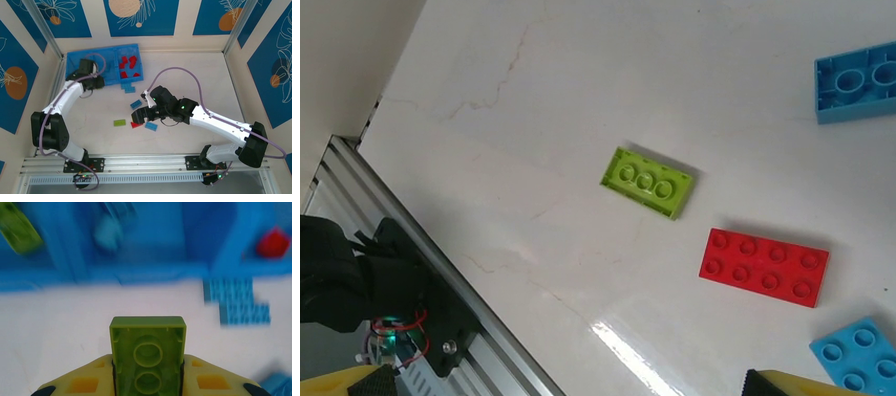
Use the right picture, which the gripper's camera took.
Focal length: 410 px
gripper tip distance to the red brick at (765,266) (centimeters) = 18.0
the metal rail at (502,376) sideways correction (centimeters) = 5.6 to the left
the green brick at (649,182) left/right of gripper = right
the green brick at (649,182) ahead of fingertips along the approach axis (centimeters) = 21.2
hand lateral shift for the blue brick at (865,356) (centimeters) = 14.7 to the right
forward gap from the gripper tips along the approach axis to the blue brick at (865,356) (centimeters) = 8.7
